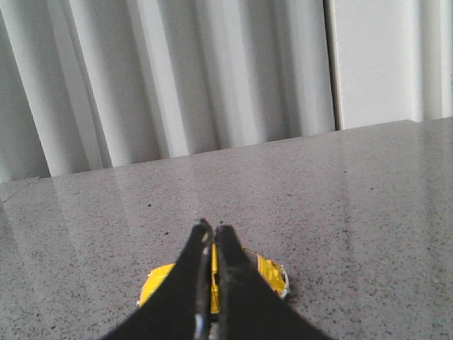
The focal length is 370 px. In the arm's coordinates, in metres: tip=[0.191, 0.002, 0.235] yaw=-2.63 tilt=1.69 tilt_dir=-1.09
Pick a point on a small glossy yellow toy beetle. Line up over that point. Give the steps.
Small glossy yellow toy beetle: pixel (274, 274)
Going straight down, the gripper lands: below the picture
Offset right in the picture ≈ 0.025 m
Offset up in the picture ≈ 0.128 m
Picture right, in the arm's axes = (cos(yaw), sin(yaw)) = (cos(-2.63), sin(-2.63)) = (-0.872, -0.490)
Picture up, in the arm's axes = (-sin(yaw), cos(yaw)) = (0.490, -0.872)
Move = offset right * picture right + offset up * picture up = 0.025 * (-0.872, -0.490) + 0.128 * (0.490, -0.872) = (0.041, -0.124) m
New position = tip + move = (0.191, 0.002) + (0.041, -0.124) = (0.232, -0.122) m
Length of the move = sqrt(0.041^2 + (-0.124)^2) = 0.131 m
Lined up already (within 0.02 m)? 0.131 >= 0.02, so no
